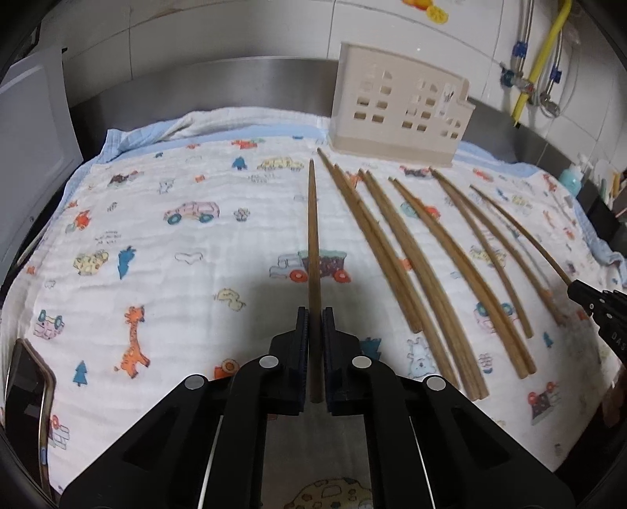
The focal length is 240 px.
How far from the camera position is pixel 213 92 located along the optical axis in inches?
11.07

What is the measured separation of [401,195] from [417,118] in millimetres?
115

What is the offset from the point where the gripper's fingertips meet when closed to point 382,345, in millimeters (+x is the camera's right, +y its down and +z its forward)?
(40, 20, 3)

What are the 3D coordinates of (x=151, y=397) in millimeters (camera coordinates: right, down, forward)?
(-93, 81, 93)

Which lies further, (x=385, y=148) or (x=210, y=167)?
(x=385, y=148)

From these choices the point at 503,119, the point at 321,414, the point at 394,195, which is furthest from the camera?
the point at 503,119

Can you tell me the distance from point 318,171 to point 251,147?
3.97 inches

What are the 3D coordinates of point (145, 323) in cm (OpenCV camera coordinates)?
(-10.9, 4.5, 12.2)

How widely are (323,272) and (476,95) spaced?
50.3 cm

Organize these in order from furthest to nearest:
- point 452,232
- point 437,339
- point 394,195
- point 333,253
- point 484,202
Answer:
1. point 484,202
2. point 394,195
3. point 452,232
4. point 333,253
5. point 437,339

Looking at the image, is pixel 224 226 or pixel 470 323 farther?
pixel 224 226

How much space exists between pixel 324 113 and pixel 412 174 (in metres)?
0.18

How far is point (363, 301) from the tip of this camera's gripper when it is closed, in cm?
3.9

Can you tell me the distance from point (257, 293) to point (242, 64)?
1.068ft

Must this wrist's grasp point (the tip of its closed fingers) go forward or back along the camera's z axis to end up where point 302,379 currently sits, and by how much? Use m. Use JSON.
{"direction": "back", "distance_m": 0.063}

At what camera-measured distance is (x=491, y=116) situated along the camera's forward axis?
350 mm

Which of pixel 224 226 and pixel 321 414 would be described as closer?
pixel 321 414

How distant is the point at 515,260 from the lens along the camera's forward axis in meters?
0.20

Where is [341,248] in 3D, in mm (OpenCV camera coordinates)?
(19, -3, 181)

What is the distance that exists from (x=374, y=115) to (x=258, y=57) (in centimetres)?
19.2

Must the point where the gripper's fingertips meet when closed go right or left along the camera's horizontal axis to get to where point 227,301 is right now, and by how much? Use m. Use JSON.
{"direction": "left", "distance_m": 0.056}

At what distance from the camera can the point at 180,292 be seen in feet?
0.46

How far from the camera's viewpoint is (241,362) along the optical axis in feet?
0.39

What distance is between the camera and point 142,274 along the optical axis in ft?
0.47

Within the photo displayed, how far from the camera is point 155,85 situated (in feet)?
0.80

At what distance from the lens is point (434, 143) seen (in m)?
0.28

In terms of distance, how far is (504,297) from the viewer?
164mm
